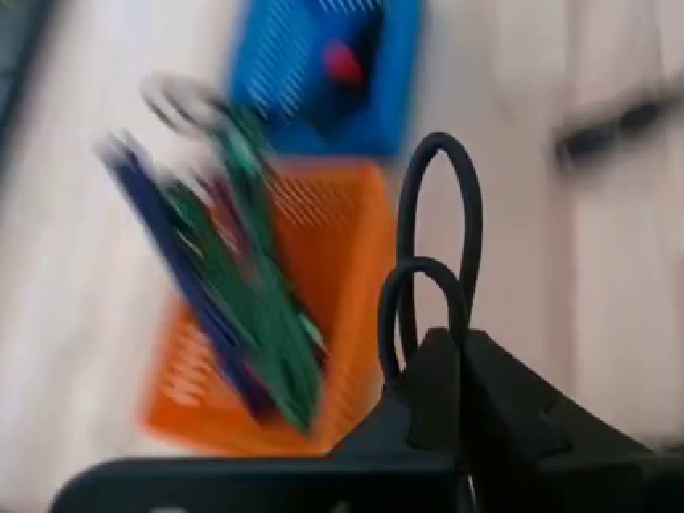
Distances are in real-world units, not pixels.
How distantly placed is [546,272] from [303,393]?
5.39 inches

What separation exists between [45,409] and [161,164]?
19.6cm

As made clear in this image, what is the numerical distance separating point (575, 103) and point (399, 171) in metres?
0.108

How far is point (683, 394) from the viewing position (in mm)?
213

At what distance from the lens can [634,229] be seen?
0.800ft

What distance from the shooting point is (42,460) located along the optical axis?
0.385 meters

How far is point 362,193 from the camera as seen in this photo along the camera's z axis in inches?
10.91

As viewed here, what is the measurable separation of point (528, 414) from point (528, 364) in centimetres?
19.9

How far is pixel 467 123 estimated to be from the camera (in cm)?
30.8

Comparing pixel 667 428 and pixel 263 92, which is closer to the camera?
pixel 667 428

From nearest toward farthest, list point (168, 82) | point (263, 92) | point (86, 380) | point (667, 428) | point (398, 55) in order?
1. point (667, 428)
2. point (398, 55)
3. point (263, 92)
4. point (86, 380)
5. point (168, 82)

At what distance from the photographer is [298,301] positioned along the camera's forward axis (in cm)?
27.5

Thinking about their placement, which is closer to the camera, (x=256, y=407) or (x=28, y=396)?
(x=256, y=407)

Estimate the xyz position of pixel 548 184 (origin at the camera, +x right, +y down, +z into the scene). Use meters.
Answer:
(0.113, -0.040, 0.273)

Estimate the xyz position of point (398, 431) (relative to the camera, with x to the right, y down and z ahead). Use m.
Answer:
(0.007, 0.022, 0.064)

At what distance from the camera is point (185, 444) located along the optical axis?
26.2 centimetres

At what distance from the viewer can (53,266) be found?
1.468 feet

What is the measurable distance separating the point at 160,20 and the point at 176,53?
0.052 m

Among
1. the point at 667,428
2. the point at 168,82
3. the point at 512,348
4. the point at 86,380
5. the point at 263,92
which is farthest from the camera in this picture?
the point at 168,82

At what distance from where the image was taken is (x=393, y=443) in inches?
2.40

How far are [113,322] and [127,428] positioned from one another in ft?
0.259

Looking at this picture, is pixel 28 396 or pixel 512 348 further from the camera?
pixel 28 396

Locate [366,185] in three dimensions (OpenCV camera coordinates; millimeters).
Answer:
(13, -35, 258)
